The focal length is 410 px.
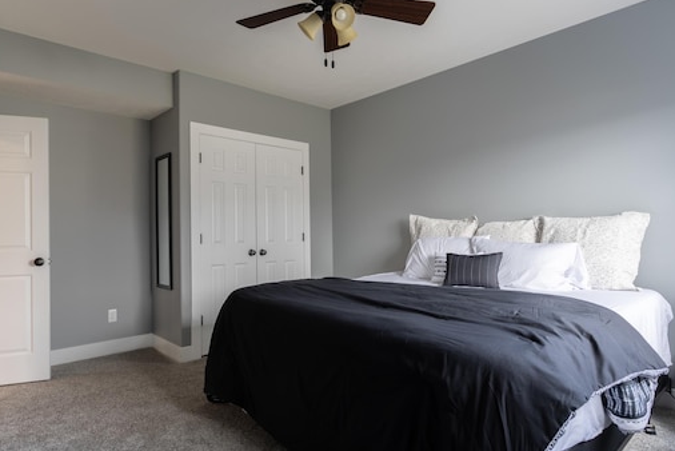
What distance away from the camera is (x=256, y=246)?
4200 millimetres

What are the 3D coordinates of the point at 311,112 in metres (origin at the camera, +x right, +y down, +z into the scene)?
(-0.30, -1.31, 4.73)

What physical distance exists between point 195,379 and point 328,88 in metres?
2.97

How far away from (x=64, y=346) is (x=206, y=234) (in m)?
1.56

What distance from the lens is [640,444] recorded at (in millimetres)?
2151

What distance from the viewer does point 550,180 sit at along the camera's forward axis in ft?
10.3

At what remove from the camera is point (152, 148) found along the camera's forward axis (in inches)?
160

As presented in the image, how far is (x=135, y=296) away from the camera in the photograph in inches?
157

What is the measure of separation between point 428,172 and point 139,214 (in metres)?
2.86

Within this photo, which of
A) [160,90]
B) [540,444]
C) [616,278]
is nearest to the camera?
[540,444]

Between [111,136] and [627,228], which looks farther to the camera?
[111,136]

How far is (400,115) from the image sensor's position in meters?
4.14

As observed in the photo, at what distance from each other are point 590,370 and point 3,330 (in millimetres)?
3751

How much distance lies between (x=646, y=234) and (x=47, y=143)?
14.3 ft

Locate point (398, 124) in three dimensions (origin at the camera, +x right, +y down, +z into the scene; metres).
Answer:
(0.61, -1.02, 4.17)

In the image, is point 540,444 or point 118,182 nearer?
point 540,444

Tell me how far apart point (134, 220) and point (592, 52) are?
412 centimetres

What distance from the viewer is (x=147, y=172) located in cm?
408

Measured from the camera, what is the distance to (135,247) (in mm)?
4005

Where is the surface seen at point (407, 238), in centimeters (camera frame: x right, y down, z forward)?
(69, 12, 409)

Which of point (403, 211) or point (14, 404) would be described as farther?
point (403, 211)

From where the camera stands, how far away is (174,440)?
2188 millimetres

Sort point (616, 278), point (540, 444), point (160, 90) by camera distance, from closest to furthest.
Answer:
1. point (540, 444)
2. point (616, 278)
3. point (160, 90)
